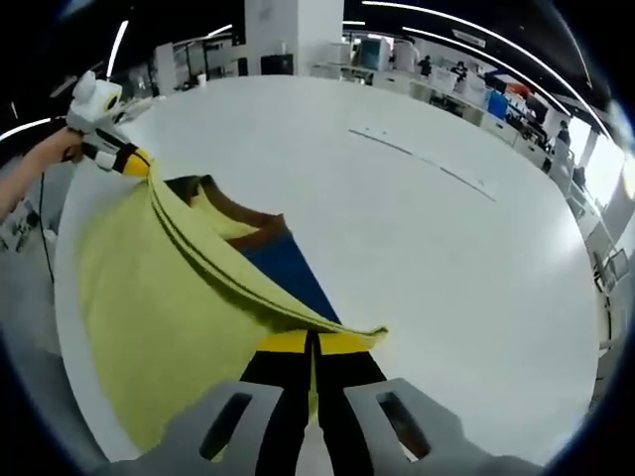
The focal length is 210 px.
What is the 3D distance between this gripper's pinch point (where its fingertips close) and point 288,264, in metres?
0.06

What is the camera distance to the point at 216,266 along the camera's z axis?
0.488ft

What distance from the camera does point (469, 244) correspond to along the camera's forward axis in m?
0.18

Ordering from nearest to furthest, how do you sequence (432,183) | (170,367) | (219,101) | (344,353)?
(344,353)
(170,367)
(432,183)
(219,101)

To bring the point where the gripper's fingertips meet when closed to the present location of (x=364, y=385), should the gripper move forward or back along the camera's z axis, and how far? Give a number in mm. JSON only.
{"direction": "back", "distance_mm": 69}

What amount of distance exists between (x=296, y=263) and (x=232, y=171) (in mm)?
174

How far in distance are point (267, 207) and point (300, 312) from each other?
12.3 centimetres

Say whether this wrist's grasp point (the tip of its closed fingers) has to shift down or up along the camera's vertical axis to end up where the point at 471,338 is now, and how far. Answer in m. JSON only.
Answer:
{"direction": "down", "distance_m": 0.026}

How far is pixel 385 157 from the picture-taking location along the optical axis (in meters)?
0.29

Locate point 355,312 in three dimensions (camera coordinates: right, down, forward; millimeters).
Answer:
(30, 53, 143)

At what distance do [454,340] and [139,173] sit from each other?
402 mm

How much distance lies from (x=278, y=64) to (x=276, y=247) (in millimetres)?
2685

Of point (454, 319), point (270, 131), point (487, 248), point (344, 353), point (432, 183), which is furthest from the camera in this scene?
point (270, 131)

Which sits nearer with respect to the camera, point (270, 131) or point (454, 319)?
point (454, 319)

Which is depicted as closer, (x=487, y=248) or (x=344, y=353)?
(x=344, y=353)

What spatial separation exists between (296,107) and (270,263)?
1.457 feet

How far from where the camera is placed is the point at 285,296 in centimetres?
13.3

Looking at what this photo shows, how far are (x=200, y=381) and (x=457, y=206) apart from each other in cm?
31.8

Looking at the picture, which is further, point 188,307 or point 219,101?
point 219,101

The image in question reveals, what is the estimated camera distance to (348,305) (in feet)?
0.48

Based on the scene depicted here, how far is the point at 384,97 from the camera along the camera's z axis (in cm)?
58.8

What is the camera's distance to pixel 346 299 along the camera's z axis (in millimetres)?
149

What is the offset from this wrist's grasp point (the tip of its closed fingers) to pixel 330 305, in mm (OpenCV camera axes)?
(0, -8, 16)

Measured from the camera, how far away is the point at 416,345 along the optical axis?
124mm

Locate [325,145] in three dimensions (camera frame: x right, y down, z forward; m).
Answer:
(0.018, -0.145, 0.302)

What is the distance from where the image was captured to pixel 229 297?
140mm

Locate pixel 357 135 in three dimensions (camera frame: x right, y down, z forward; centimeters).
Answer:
(7.7, -18.3, 33.4)
